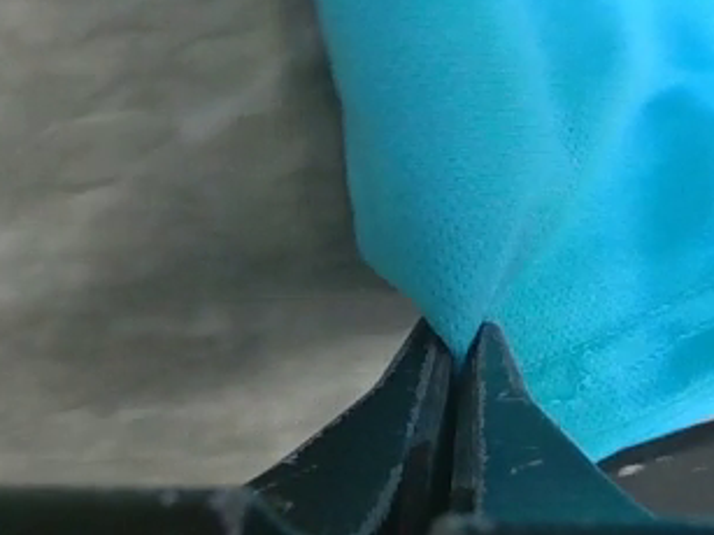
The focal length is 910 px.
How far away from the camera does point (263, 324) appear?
0.185 meters

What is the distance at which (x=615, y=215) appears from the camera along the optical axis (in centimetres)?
20.2

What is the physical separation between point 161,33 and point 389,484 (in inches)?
3.81

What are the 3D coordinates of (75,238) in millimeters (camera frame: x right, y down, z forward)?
(-46, -5, 161)

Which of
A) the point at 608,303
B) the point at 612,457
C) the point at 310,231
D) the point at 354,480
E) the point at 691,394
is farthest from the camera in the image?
the point at 612,457

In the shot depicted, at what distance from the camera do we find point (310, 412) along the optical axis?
199 millimetres

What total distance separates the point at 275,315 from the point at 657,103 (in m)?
0.095

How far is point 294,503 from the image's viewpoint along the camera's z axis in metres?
0.078

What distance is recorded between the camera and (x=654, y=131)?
19.9 centimetres

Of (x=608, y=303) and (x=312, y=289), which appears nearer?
(x=312, y=289)

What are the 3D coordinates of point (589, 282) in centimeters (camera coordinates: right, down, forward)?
(5.3, 0.4, 20.3)

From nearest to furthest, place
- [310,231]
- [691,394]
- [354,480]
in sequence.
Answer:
[354,480] < [310,231] < [691,394]

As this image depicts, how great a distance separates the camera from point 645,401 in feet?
0.731

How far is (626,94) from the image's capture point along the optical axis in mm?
187

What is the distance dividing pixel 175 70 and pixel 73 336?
0.163 ft

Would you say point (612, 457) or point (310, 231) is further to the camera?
point (612, 457)

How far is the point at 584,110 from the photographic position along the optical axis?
0.600 ft

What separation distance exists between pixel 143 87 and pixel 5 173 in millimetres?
25

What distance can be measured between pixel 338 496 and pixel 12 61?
97 millimetres

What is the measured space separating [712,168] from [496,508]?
0.199 meters

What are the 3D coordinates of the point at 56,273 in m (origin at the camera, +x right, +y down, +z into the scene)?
(-0.049, 0.001, 0.162)

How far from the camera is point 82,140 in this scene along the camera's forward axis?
0.154 meters

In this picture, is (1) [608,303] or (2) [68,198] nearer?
(2) [68,198]
